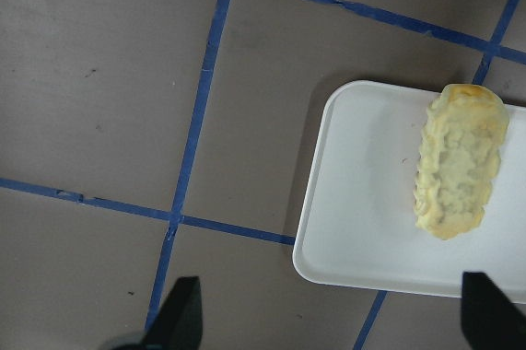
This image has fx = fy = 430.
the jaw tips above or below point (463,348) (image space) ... above
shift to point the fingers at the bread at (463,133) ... right 12.4 centimetres / up 3.3 centimetres
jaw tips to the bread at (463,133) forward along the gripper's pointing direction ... 19.5 centimetres
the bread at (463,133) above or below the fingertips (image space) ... above
